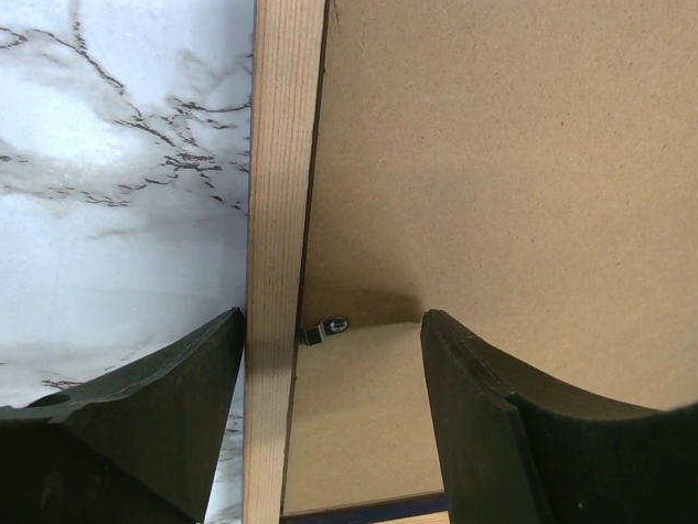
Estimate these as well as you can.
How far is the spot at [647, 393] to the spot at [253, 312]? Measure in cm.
20.7 centimetres
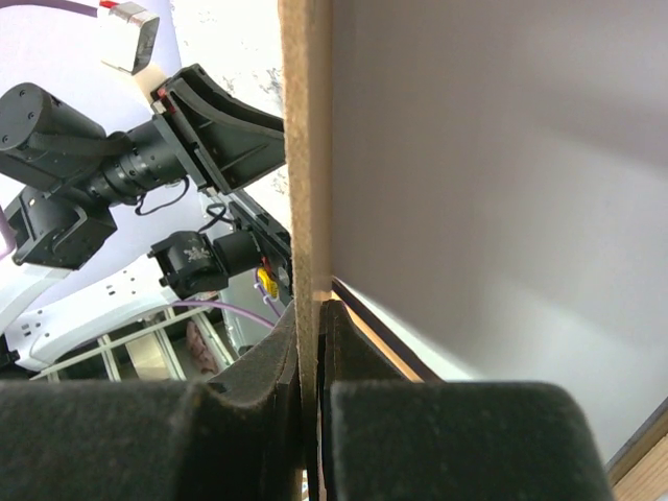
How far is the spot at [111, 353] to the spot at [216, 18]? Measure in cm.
271.5 centimetres
